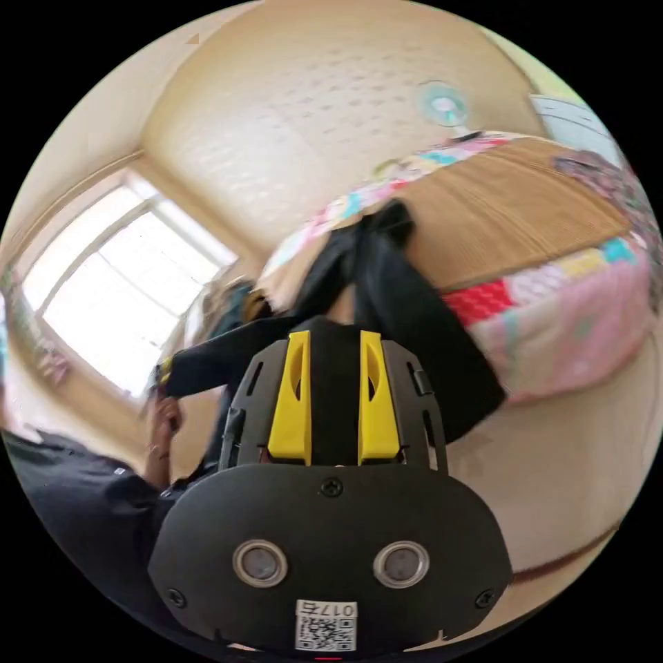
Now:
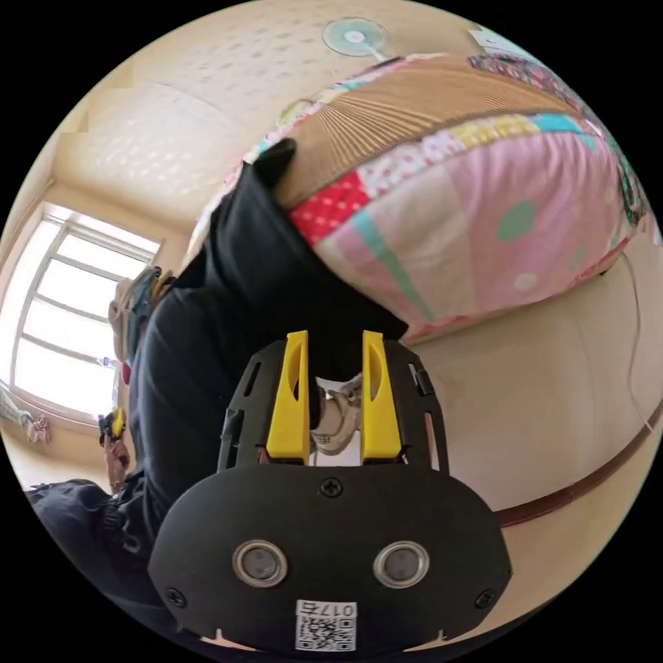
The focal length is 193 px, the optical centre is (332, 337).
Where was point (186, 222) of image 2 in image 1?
[265, 247]
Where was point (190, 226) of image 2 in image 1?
[268, 252]
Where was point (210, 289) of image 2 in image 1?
hidden
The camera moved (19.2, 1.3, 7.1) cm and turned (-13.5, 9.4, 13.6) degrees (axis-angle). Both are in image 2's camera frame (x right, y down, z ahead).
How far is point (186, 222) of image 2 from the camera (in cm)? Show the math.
Same point in image 1: (265, 247)
Lens distortion: too large to triangulate
Estimated depth ≈ 148.1 cm
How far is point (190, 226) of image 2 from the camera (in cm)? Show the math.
Same point in image 1: (268, 252)
Lens distortion: too large to triangulate
Estimated depth ≈ 154.2 cm
